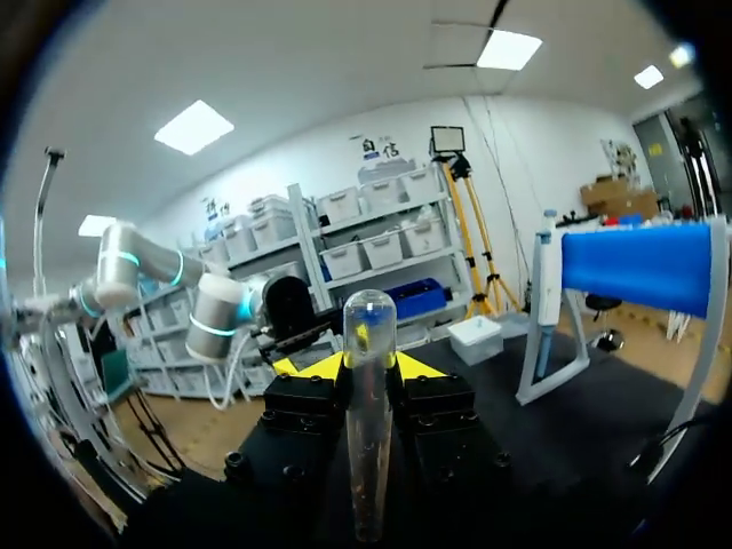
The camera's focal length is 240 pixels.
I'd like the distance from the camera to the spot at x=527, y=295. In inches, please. approx. 86.7 inches
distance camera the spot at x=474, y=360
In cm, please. approx. 49.3 centimeters
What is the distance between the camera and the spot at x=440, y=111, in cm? approx. 223.4 centimeters
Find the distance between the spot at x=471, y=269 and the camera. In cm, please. approx. 165.6 centimeters
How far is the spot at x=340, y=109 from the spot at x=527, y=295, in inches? approx. 111.5 inches
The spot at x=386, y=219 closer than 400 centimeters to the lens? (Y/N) Y
